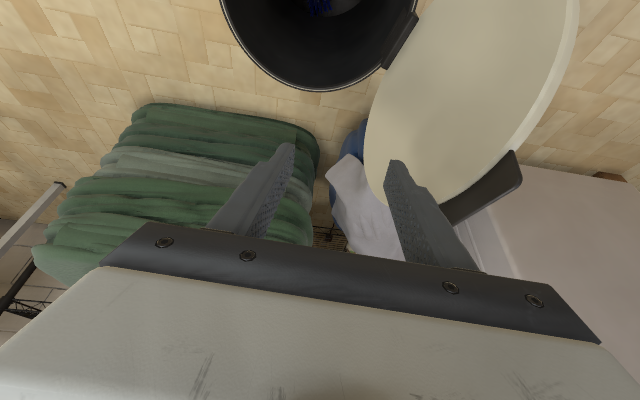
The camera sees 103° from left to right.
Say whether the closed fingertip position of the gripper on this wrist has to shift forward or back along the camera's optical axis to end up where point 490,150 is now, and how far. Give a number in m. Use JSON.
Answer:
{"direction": "back", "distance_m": 0.019}

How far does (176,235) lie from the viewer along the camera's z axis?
0.251ft

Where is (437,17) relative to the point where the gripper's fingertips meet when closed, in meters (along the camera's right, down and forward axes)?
(0.113, -0.174, 0.077)

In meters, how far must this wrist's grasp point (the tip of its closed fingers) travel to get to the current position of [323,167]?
0.84

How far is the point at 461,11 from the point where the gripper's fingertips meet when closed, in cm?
20.1

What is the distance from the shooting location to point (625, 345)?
561 millimetres

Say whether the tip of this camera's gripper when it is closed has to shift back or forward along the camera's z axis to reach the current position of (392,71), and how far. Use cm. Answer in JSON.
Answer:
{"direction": "forward", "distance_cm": 14.6}

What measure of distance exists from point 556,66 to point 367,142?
0.23 metres

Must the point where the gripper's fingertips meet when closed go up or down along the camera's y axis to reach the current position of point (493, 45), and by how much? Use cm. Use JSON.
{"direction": "up", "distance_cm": 9.6}

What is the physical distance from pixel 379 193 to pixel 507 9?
19.6 centimetres

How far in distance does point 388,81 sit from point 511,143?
8.80 inches

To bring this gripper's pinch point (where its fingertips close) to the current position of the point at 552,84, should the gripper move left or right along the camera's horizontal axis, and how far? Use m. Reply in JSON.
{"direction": "right", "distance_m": 0.130}

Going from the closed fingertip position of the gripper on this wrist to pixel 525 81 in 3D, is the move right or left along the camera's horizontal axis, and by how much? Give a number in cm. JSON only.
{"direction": "right", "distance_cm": 12.3}

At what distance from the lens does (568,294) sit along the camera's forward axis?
61.5 cm

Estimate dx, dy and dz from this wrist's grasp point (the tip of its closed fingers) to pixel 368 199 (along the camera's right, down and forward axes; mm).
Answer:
(99, 26, 402)

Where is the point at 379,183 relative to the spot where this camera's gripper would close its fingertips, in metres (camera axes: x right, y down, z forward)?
(0.058, 0.007, 0.114)

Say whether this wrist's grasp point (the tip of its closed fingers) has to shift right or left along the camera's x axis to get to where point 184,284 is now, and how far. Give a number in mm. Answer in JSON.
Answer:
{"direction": "left", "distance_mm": 49}

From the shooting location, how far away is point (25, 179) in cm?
119.6

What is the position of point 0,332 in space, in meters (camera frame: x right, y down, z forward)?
(-1.491, 0.618, 1.196)

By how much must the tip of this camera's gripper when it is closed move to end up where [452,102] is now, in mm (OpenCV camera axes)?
(104, -61, 27)
